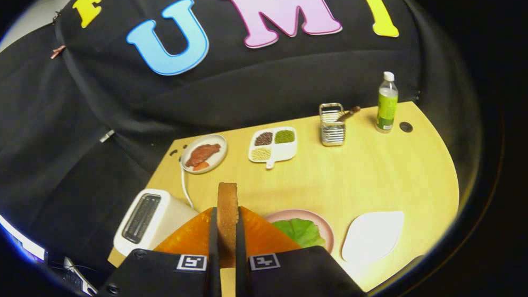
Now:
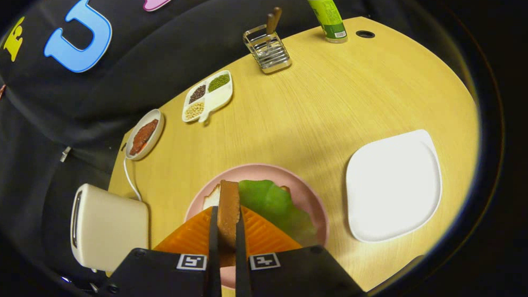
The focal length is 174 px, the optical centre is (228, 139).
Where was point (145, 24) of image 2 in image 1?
[239, 57]
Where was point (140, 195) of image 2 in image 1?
[193, 204]
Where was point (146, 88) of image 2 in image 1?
[215, 111]
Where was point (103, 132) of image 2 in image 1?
[153, 130]
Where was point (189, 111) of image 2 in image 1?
[255, 152]
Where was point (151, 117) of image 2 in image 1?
[212, 140]
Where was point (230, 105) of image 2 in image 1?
[291, 160]
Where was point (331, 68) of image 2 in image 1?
[368, 154]
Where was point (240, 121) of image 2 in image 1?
[296, 175]
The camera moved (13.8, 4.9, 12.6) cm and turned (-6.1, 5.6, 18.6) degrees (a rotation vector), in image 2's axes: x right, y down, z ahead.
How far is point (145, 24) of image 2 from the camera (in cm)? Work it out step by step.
Match in image 1: (239, 57)
Lens distortion: too large to triangulate
Depth by eye ≈ 38.0 cm
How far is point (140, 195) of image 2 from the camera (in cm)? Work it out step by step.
Match in image 1: (193, 204)
Lens distortion: too large to triangulate
Depth by eye ≈ 39.6 cm
